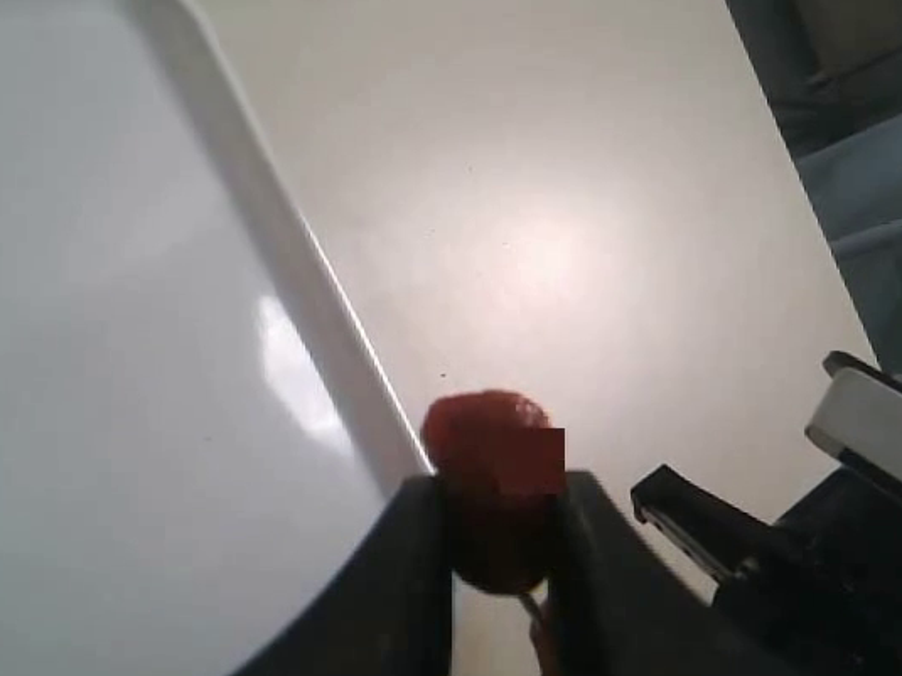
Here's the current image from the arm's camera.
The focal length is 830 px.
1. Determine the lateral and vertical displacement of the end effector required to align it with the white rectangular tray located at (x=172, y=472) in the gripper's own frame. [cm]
Left 9.4 centimeters, down 5.8 centimeters
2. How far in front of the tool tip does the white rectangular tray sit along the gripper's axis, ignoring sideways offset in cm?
11.3 centimeters
